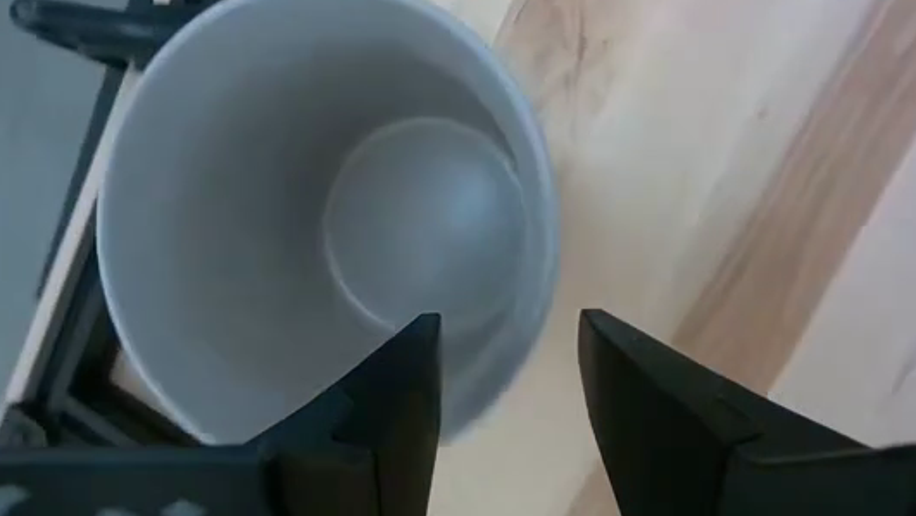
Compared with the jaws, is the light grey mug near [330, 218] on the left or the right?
left

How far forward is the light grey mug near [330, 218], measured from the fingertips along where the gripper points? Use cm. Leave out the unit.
10.4

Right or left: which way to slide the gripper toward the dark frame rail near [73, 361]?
left

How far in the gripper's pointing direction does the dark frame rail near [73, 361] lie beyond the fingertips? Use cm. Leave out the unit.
10.0

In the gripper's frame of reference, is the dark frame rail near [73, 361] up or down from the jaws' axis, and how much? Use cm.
down 7.0

